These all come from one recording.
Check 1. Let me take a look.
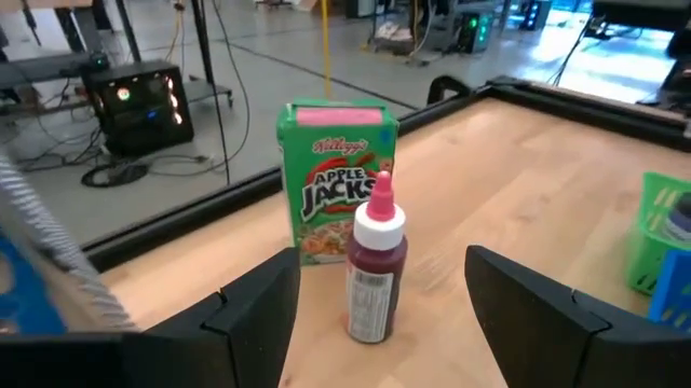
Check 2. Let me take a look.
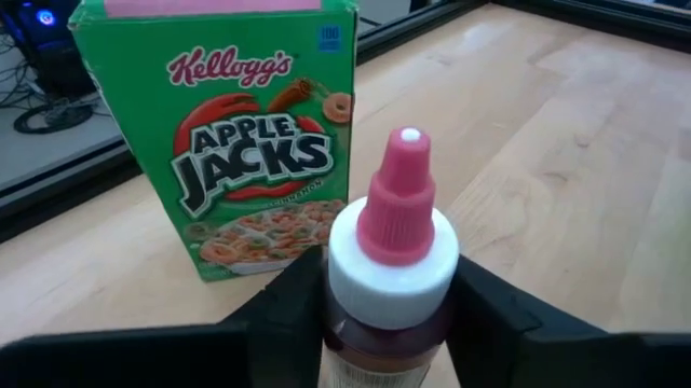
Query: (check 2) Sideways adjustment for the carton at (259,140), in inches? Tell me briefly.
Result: Close to 1.6 inches to the left.
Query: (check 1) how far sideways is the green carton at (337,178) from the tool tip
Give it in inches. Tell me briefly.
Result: For the green carton at (337,178): 0.7 inches to the left.
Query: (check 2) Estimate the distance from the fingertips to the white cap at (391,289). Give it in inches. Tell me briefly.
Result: Roughly 1.6 inches.
